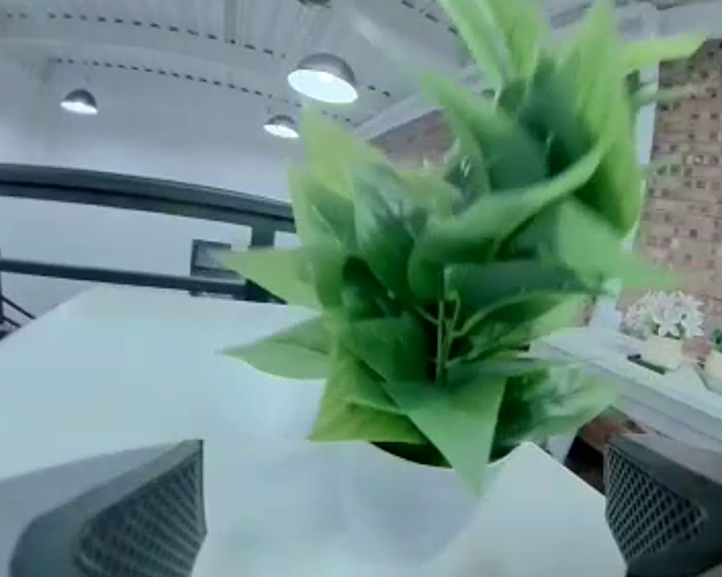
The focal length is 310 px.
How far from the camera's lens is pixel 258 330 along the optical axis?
1.745ft

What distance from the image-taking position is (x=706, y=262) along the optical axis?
32.54 inches

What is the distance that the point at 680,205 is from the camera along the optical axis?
939mm

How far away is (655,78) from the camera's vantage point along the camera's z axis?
0.899 metres

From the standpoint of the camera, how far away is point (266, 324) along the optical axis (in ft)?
1.855

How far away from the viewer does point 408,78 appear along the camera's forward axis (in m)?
3.321
